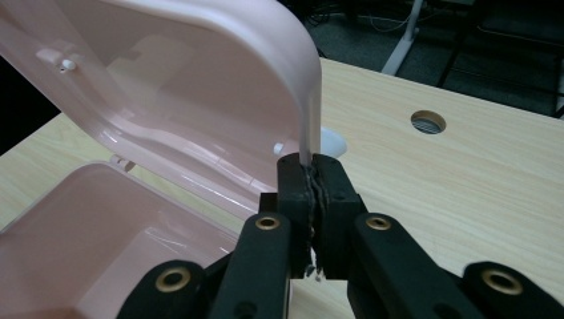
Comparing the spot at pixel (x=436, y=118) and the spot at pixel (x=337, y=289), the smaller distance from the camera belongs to the spot at pixel (x=337, y=289).
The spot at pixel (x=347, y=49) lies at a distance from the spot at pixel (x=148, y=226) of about 153.7 cm.
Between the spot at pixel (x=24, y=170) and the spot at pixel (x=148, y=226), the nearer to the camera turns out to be the spot at pixel (x=148, y=226).
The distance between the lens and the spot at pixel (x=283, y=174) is 9.4 cm.
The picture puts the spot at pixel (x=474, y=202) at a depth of 34.5 cm.
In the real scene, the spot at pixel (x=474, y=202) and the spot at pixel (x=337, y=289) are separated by 19.8 cm, point to point.
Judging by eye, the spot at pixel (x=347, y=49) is 161.0 cm from the camera.
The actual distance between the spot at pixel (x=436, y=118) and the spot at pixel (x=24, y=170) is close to 61.8 cm.
